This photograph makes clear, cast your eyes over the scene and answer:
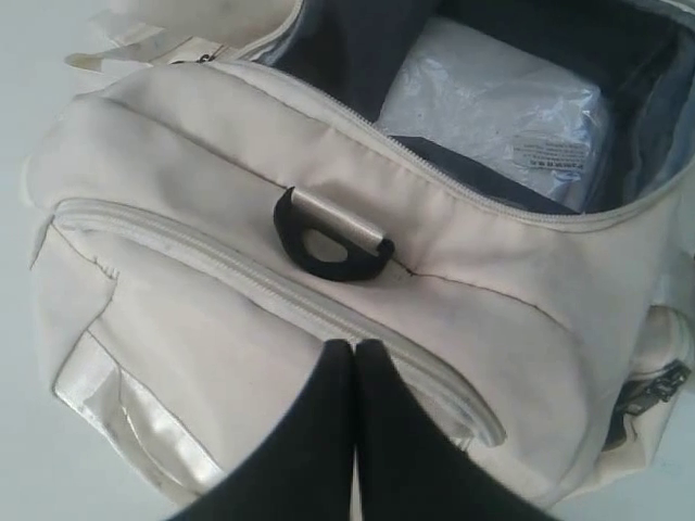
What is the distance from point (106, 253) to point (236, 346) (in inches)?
3.70

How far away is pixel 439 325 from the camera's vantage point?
182 mm

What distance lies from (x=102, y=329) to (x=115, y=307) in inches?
0.62

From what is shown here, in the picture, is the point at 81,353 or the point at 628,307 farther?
the point at 81,353

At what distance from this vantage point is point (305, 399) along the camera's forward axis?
0.292ft

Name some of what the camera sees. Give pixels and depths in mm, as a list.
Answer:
- black strap clip (326, 245): 202 mm
- white plastic-wrapped packet (493, 107): 427 mm

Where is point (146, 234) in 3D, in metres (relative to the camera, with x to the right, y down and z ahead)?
(-0.069, -0.001, 0.185)

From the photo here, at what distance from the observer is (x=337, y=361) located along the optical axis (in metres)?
0.10

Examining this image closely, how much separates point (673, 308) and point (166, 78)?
0.22m

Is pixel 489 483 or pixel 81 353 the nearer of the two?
pixel 489 483

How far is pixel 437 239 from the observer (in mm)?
211

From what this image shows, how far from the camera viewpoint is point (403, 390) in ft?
0.30

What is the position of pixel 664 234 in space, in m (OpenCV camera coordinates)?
(0.128, -0.001, 0.218)

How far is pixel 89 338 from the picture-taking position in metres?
0.31

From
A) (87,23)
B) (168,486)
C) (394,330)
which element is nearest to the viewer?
(394,330)

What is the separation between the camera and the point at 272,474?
68 millimetres

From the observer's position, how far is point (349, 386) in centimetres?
9.3

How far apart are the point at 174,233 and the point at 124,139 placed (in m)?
0.04
